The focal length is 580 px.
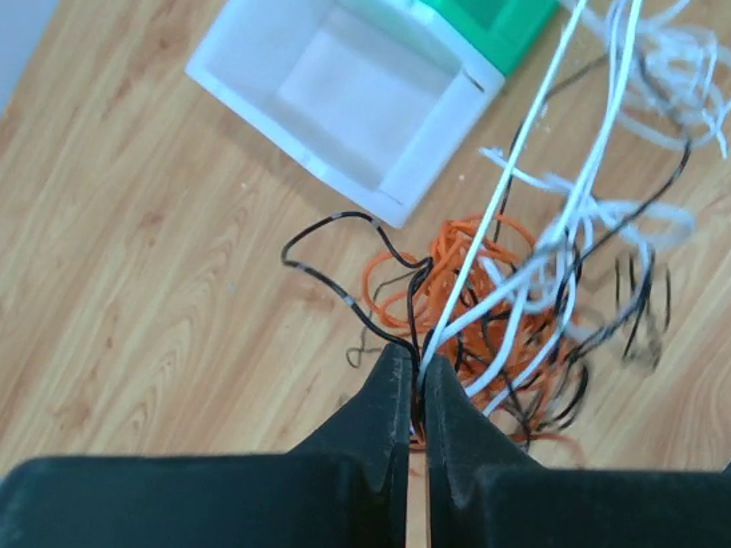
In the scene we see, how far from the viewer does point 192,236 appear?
498 millimetres

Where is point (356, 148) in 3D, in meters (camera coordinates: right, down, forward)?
(-0.005, -0.094, 0.437)

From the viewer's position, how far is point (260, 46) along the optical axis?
0.43 metres

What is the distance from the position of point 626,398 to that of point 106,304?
43.7cm

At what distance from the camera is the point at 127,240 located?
1.738 feet

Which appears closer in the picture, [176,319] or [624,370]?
[624,370]

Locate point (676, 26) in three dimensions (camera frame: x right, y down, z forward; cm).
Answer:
(19.7, -15.7, 34.9)

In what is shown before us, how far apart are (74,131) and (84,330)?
190 mm

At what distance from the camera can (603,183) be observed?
35.8 centimetres

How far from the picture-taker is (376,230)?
1.392 ft

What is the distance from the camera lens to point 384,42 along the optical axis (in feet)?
1.44

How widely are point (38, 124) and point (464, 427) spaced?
24.85 inches

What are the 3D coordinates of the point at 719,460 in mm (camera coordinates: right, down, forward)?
(206, 109, 311)

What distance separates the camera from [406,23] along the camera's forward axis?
14.46 inches

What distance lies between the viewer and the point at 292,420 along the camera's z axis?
43.7cm

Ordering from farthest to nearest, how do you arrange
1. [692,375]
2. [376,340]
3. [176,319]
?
1. [176,319]
2. [376,340]
3. [692,375]

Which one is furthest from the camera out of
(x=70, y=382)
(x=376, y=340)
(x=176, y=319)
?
(x=70, y=382)

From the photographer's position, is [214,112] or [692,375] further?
[214,112]

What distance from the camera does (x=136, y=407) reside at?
50.4 cm

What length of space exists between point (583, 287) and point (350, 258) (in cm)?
16.9

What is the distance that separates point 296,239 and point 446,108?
0.514 feet

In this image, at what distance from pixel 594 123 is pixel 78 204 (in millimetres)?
460

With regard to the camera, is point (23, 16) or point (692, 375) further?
point (23, 16)
